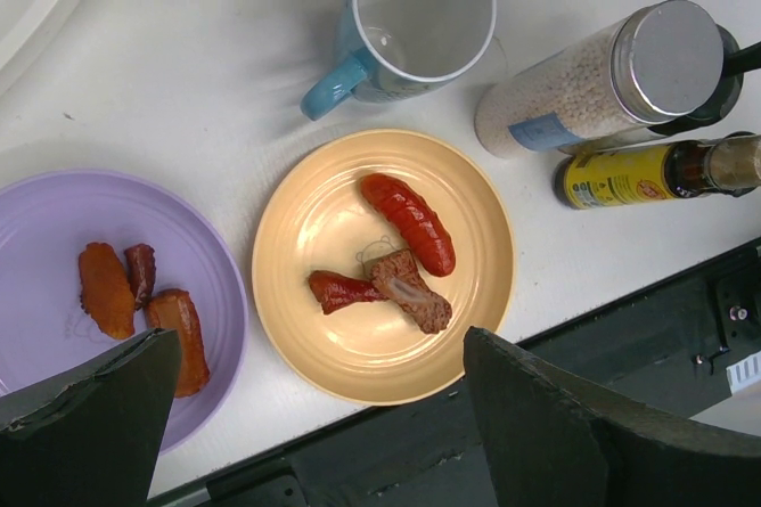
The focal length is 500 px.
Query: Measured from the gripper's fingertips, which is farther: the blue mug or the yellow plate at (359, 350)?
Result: the blue mug
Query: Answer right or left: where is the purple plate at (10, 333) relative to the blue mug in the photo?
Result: left
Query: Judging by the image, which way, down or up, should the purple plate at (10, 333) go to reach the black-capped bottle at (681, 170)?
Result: up
